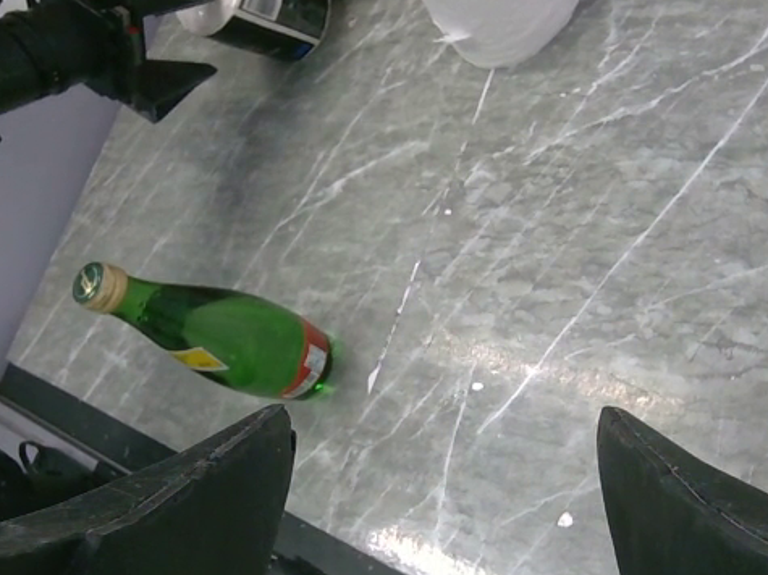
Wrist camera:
[request] Which side of the green bottle near (246, 343), left or right as the camera sees it, would you poke so that it slides closer to the white roll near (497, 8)?
[reply] left
[request] Tap the white roll on its side farthest from the green bottle near (246, 343). Does it scoot right or left as the camera sees it?
[reply] left
[request] Ranking the objects by how close they appear to the image's bottom edge, closest first, does the white roll rank above the green bottle near (246, 343)?
[reply] no
